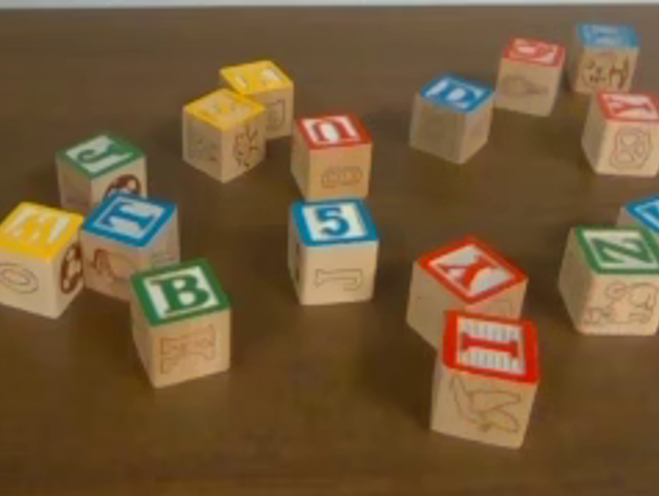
(1) If a robot told to pick up whichever of the wooden block at (178, 292) or the yellow block at (37, 231) is on the left grabbed the wrong one, which did it grab?
Solution: The wooden block
(2) Which side of the wooden block at (178, 292), right or left as the camera sees it, would you poke so that it slides farther from the yellow block at (37, 231)?
Solution: Left
